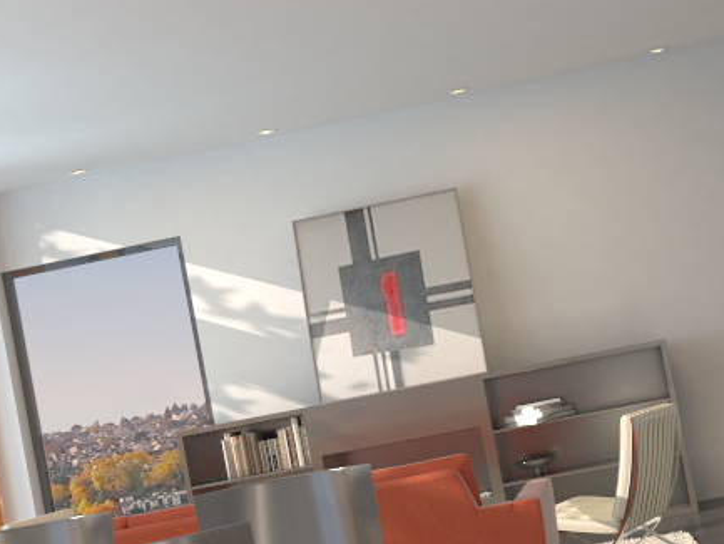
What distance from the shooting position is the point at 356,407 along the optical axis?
10.0m

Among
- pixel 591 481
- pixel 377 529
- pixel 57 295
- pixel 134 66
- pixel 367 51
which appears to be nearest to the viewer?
pixel 377 529

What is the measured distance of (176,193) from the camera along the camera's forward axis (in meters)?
11.0

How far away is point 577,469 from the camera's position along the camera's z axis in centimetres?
988

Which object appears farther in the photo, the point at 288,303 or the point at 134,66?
the point at 288,303

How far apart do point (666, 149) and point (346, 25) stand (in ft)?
10.6

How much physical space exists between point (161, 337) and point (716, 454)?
4128 mm

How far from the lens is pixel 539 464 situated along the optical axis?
9.87 meters

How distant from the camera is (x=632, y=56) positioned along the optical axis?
1036 cm

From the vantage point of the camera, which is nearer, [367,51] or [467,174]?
[367,51]

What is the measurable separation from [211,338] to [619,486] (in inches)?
181

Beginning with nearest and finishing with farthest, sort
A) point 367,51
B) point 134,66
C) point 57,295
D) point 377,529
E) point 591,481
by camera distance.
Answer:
point 377,529 < point 134,66 < point 367,51 < point 591,481 < point 57,295

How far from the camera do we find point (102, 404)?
11.1 metres

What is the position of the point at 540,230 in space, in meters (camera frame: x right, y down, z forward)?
(1.28, -0.30, 10.55)

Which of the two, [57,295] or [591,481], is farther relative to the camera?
[57,295]

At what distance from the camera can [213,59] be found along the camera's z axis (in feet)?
27.4

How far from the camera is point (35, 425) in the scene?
11.2m

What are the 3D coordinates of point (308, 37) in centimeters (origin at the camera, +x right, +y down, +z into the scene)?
(-29, -128, 825)

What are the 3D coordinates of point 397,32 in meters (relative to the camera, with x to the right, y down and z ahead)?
(0.20, -1.35, 8.49)

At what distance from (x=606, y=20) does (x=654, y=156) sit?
1603 mm

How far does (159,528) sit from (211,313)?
508 centimetres

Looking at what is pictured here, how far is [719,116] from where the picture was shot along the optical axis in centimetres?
1038

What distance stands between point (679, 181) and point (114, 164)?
4060mm
